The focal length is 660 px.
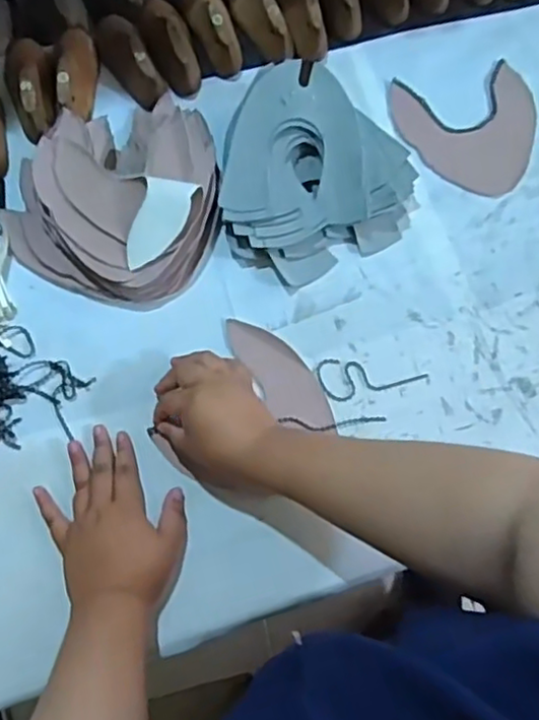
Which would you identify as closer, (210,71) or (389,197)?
(389,197)

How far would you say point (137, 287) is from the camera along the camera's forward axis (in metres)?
0.662

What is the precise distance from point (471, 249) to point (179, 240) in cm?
31.8

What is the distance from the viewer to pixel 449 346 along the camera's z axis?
27.08 inches

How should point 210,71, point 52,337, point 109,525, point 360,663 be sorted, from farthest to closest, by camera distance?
point 210,71 > point 52,337 > point 109,525 > point 360,663

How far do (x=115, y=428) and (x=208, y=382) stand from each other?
0.415 ft

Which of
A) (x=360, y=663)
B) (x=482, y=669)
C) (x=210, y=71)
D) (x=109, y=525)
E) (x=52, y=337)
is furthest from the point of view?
(x=210, y=71)

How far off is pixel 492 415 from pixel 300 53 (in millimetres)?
471

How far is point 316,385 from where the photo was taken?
666mm

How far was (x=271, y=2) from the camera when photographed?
743mm

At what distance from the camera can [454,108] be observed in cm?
77.6

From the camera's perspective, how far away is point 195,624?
58.8 centimetres

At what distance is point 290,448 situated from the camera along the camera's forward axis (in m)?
0.554

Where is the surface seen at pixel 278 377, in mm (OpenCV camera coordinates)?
(8, 17, 668)

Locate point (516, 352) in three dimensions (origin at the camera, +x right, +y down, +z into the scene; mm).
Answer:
(252, -8, 690)

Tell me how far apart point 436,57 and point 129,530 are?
66.7 cm

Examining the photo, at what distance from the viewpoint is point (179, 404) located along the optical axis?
0.578m

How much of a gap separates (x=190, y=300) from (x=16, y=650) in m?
0.374

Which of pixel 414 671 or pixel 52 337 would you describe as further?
pixel 52 337

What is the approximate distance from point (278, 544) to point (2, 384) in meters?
0.312

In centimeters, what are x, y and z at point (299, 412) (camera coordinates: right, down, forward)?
(2.9, 5.2, 65.9)

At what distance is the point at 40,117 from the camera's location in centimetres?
70.7

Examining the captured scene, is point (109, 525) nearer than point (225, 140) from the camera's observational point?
Yes
